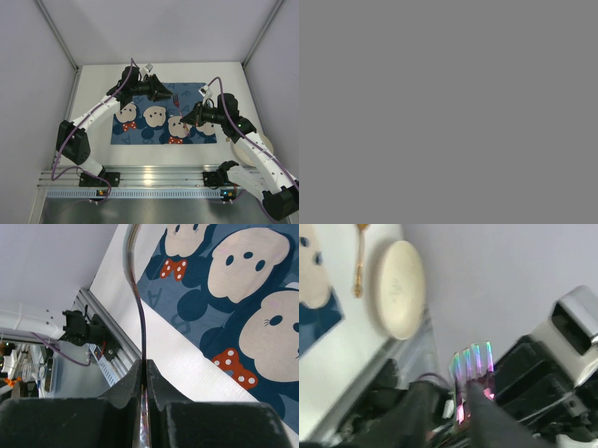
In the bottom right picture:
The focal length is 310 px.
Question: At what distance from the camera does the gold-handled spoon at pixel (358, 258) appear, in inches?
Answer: Roughly 20.9in

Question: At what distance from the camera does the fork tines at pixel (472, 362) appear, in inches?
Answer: Roughly 6.0in

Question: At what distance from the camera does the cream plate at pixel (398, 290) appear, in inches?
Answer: Roughly 26.2in

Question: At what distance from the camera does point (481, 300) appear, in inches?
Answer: Roughly 30.2in

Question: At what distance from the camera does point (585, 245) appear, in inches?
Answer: Roughly 24.7in

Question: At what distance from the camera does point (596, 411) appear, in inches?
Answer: Roughly 13.1in

